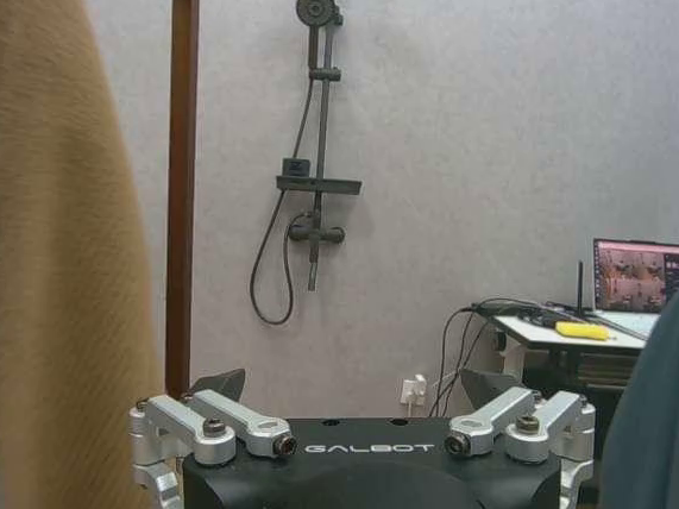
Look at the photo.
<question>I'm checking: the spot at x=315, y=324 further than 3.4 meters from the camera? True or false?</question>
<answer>false</answer>
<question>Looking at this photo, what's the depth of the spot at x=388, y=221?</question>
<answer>It's roughly 1.52 meters from the lens.</answer>
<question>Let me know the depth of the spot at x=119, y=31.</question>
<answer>I'd estimate 1.44 meters.</answer>
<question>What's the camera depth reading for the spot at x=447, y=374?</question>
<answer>Its depth is about 1.58 meters.</answer>
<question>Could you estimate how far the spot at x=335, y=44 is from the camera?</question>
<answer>The spot at x=335, y=44 sits about 1.46 meters away.</answer>
